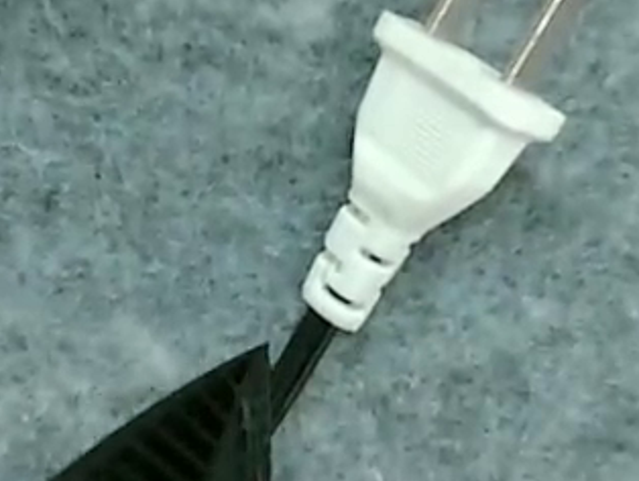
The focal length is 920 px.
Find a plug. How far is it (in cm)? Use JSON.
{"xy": [446, 119], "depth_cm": 10.8}
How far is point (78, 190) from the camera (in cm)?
12.6
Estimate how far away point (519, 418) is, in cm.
13.2
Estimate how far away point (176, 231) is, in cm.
12.7
